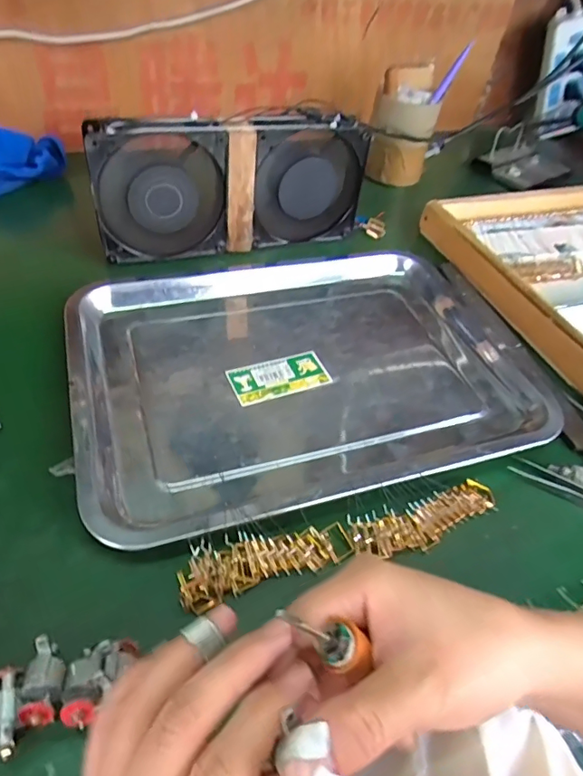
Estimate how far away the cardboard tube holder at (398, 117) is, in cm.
65.6
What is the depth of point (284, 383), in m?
0.406
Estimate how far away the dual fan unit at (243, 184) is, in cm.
50.3
